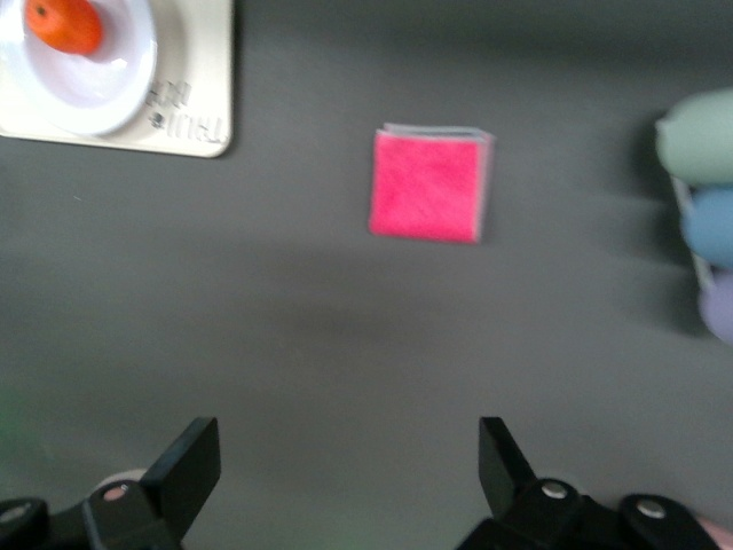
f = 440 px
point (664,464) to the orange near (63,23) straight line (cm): 85.5
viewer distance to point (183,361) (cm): 63.5
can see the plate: Yes
